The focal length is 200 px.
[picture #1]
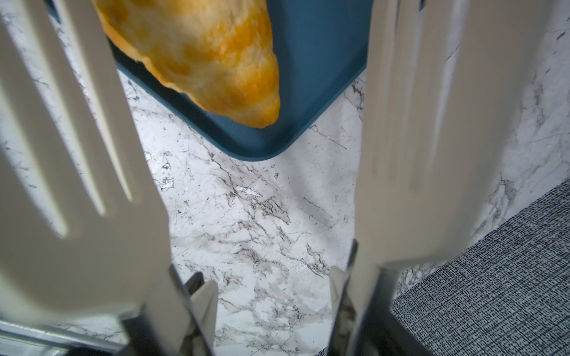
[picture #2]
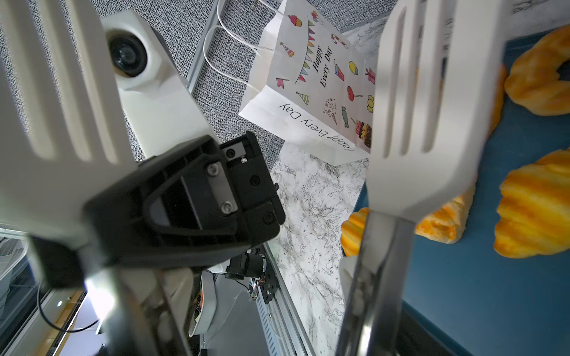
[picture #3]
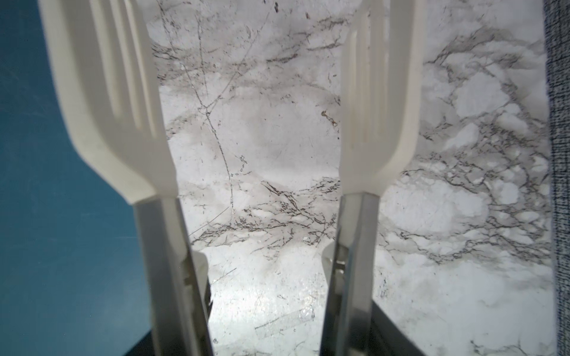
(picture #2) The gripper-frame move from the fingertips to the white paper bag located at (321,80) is 8.4 cm right, 6.3 cm up and 32.5 cm forward.
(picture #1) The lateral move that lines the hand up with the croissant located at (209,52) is 2.5 cm left.
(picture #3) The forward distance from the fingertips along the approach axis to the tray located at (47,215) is 7.7 cm.
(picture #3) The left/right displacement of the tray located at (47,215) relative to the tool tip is 19.5 cm left.
